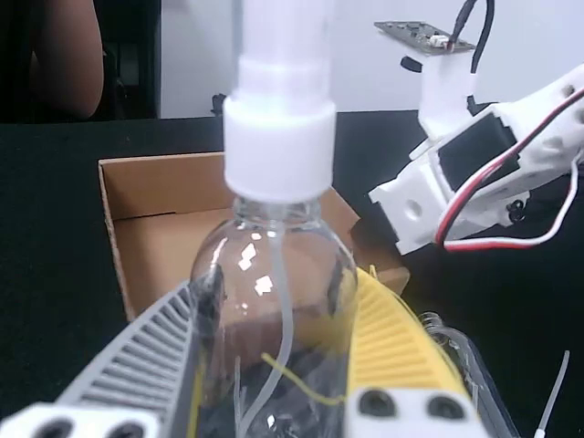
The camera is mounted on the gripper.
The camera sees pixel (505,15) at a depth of 0.717m.
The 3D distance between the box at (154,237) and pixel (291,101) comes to 0.281m.
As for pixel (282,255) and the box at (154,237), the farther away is the box at (154,237).
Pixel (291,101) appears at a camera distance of 0.082m.
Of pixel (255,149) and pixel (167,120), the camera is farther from pixel (167,120).
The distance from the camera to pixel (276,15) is 0.075m.
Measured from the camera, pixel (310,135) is 0.085m away.
